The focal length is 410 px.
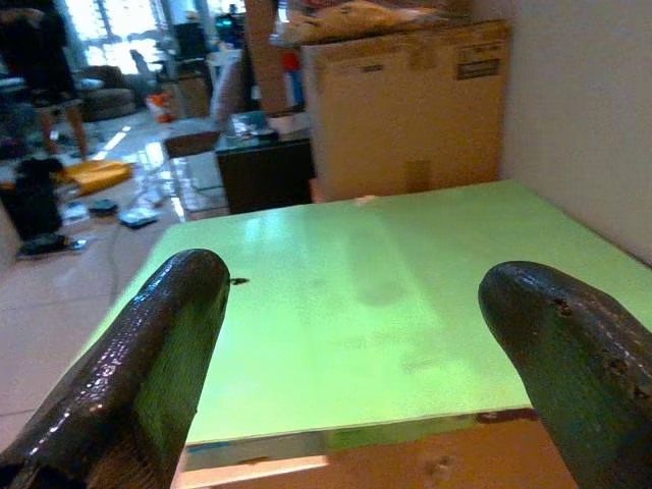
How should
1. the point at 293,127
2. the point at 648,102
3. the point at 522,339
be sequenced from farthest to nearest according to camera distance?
the point at 293,127
the point at 648,102
the point at 522,339

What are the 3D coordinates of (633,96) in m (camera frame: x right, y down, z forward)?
(0.338, -0.156, 0.448)

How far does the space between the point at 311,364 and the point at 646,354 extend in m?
0.332

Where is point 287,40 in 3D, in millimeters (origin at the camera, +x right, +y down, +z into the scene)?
(-77, -401, 825)

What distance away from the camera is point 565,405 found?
7.6 centimetres

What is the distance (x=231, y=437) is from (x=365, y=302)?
7.70 inches

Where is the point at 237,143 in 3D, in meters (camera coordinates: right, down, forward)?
(-0.236, -0.257, 1.100)

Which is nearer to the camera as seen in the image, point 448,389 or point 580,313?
point 580,313

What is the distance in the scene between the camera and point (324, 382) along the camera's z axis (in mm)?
353

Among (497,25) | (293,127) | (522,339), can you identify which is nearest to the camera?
(522,339)

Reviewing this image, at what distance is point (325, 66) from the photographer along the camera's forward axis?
63.9 centimetres

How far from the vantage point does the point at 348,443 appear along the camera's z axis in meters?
0.327

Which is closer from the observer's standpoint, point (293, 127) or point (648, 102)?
point (648, 102)

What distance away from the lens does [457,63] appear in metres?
0.656

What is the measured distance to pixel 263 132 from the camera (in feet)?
3.660

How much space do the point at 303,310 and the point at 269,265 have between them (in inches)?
4.65

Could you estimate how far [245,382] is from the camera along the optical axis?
36.3cm

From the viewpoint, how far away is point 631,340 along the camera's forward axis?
0.215ft

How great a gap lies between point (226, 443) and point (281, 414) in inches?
1.84

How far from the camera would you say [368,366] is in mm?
363

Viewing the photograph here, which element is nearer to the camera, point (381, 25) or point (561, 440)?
point (561, 440)

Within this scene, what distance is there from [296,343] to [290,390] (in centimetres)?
5.8

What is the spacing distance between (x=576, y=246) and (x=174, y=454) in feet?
1.796
